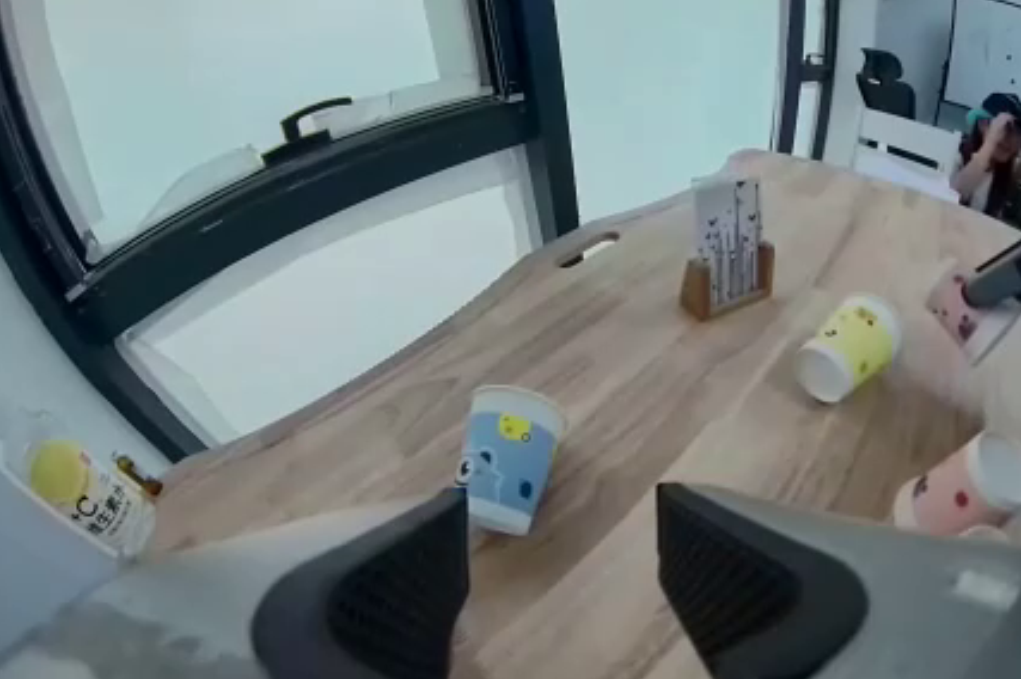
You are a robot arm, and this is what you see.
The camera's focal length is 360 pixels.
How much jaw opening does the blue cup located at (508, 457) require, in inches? About 2.3 inches across.
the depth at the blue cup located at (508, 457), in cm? 21.0 centimetres, roughly.
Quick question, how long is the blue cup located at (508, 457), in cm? About 8.9 centimetres, I think.
